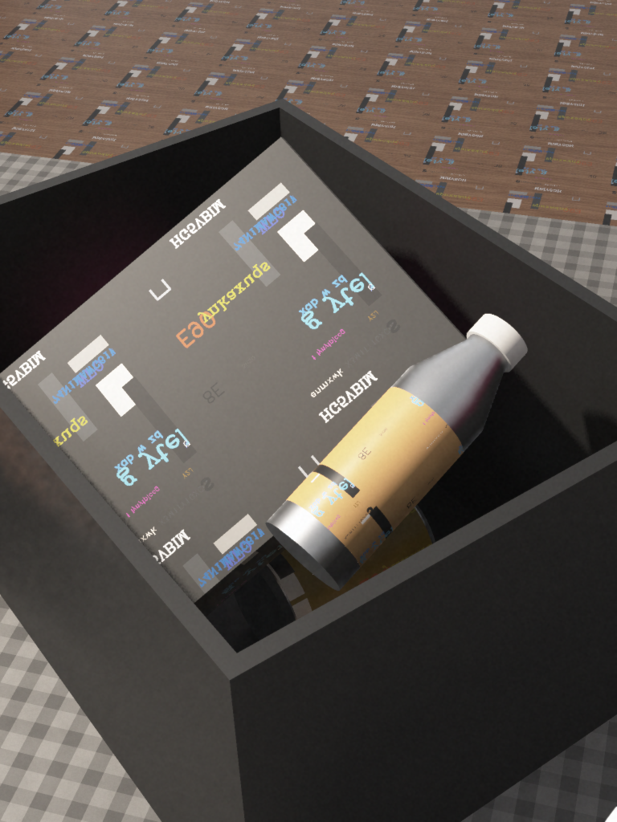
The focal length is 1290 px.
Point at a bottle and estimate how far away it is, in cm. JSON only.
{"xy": [395, 454], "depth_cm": 63.0}
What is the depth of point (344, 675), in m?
0.55
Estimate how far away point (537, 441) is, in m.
0.78
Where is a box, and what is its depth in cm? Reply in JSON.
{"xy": [228, 368], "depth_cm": 70.6}
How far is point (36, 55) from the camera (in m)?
3.04
